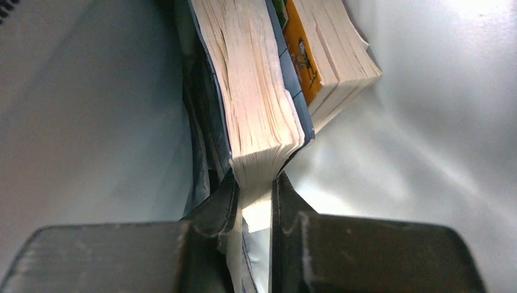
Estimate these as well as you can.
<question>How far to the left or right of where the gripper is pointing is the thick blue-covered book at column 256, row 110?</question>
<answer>0.6 cm to the right</answer>
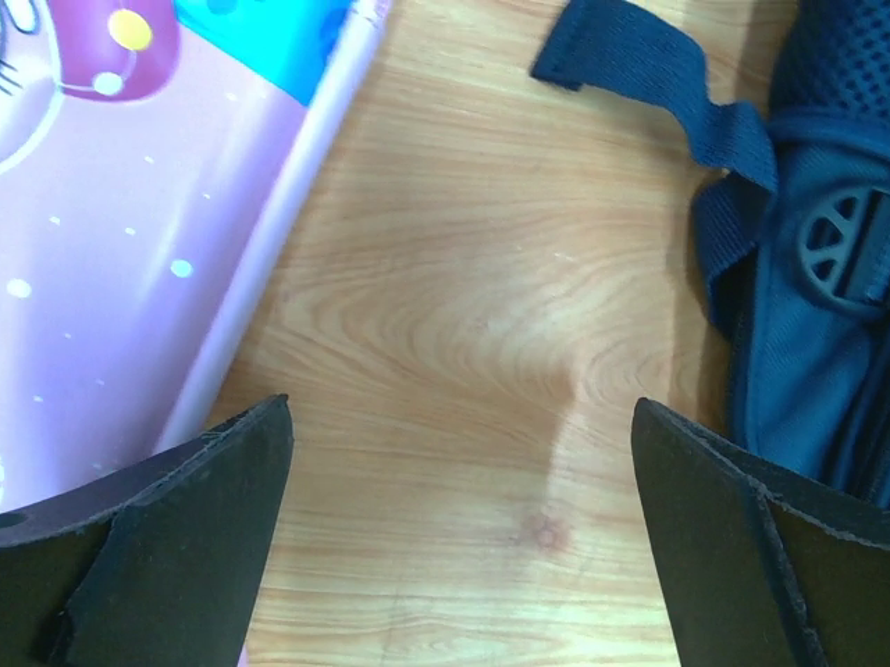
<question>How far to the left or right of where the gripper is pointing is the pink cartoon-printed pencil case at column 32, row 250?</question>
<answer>7.2 cm to the left</answer>
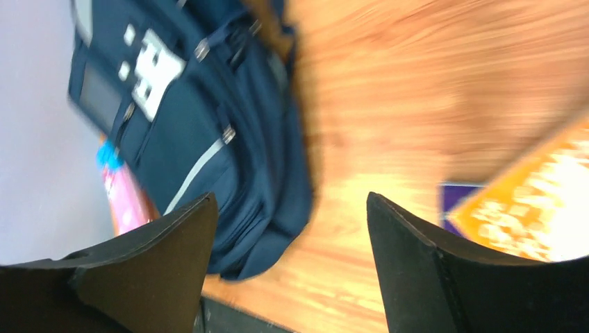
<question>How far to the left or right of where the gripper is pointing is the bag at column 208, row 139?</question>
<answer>8.8 cm to the left</answer>
